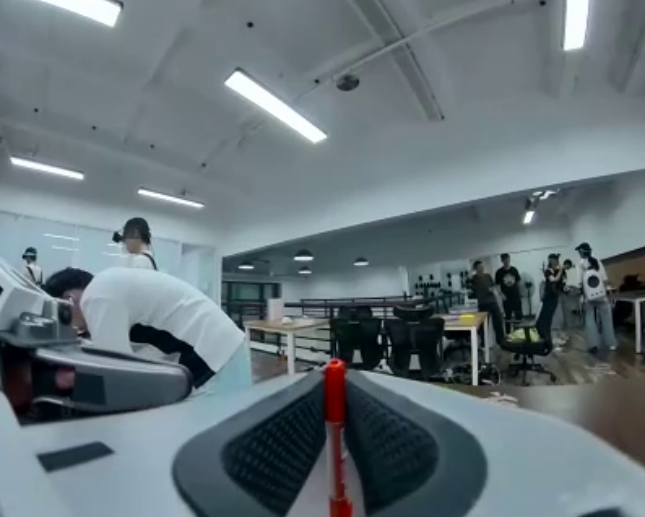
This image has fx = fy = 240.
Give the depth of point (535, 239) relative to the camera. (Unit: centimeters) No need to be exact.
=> 383 cm, roughly.
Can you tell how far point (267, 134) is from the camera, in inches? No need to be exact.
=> About 133 in.
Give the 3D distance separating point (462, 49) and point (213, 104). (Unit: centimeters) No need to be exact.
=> Roughly 295 cm in a straight line.
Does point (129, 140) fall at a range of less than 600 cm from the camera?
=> Yes.
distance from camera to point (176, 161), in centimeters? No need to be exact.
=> Roughly 392 cm.
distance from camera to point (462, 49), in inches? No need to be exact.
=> About 70 in from the camera.
